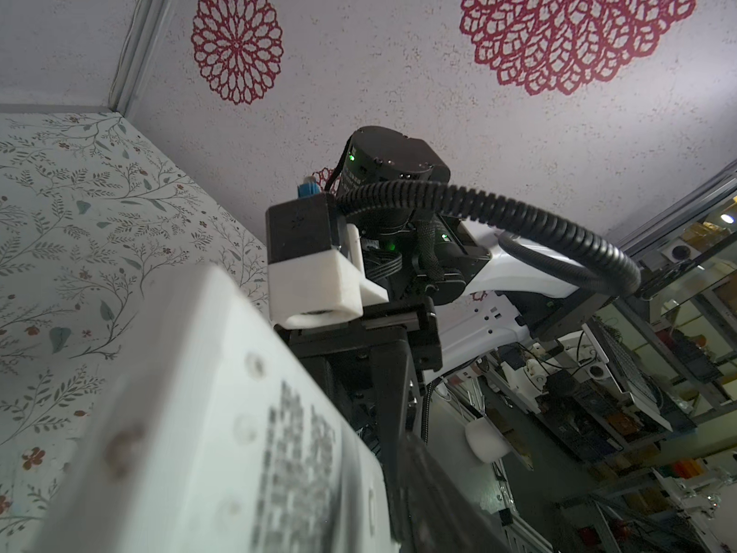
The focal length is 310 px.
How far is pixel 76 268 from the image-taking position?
37.2 centimetres

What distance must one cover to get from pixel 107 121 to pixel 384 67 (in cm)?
59.4

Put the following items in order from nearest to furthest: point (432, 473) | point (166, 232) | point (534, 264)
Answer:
point (432, 473)
point (534, 264)
point (166, 232)

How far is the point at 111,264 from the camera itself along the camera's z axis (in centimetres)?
41.4

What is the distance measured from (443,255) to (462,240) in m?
0.044

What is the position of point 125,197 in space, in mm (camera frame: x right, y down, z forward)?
(-443, -136, 508)

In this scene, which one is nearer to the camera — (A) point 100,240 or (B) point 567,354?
(A) point 100,240

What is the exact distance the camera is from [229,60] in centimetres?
63.0

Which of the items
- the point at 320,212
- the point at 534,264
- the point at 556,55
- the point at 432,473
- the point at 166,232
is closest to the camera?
the point at 432,473

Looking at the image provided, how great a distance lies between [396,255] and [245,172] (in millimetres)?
621

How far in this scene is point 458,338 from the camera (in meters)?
0.478

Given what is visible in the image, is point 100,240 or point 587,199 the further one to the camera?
point 587,199

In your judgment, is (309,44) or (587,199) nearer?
(309,44)

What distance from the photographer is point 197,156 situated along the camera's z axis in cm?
71.6

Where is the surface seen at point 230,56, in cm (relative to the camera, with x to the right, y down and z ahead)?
(-29.9, -44.4, 62.6)

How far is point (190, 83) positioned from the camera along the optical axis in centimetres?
65.2

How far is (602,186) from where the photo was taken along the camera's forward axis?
0.677m

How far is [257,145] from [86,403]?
1.906ft

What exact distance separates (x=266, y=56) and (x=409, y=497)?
0.765m

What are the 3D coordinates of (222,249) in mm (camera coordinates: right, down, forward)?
(-308, -53, 610)

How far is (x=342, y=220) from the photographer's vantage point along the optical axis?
0.127 metres

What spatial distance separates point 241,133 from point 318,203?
697mm

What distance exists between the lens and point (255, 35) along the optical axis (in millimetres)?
609
